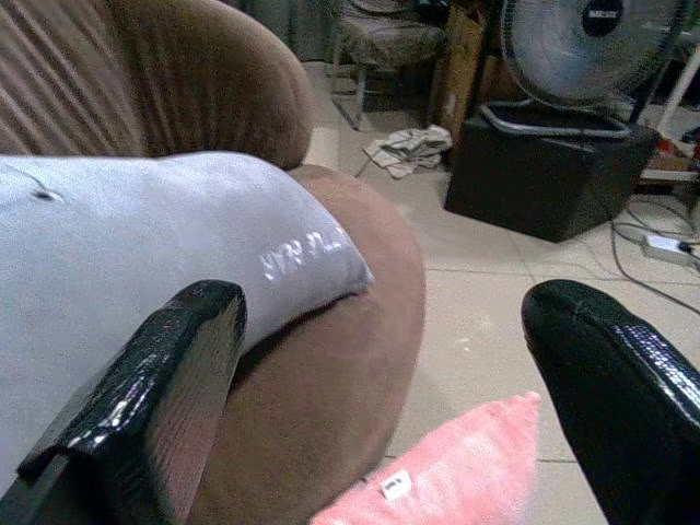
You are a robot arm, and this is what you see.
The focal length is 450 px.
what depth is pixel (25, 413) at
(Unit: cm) 22.2cm.
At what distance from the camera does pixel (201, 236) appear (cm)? 33.6cm.
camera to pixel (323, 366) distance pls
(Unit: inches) 18.4in.
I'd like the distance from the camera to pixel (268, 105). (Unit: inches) 30.7in.
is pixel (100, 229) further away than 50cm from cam No.
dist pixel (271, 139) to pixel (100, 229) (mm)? 561mm.
